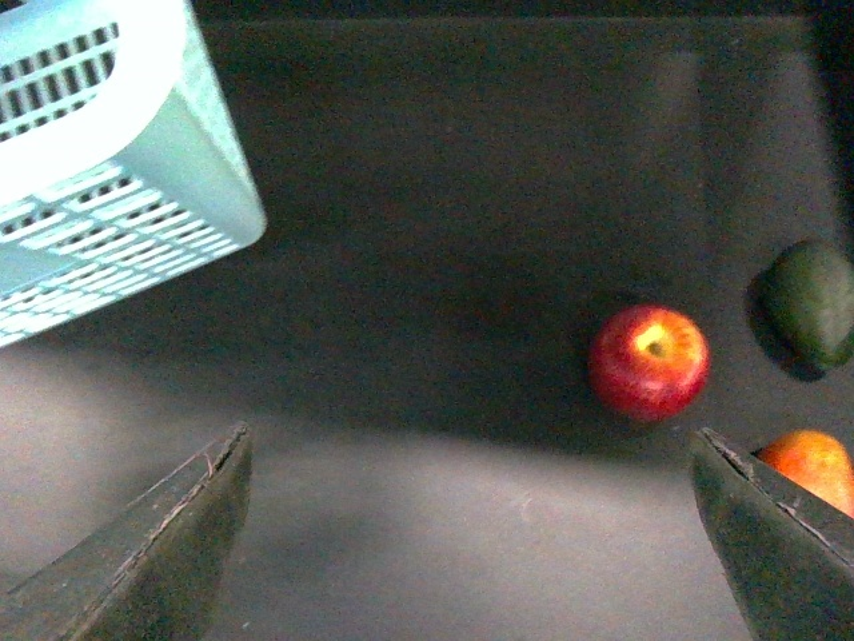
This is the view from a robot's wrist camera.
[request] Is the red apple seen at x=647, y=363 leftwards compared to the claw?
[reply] No
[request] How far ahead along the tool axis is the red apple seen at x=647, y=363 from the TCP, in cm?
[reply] About 23.0 cm
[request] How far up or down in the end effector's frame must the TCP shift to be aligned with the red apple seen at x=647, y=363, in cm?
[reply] Down 13.7 cm
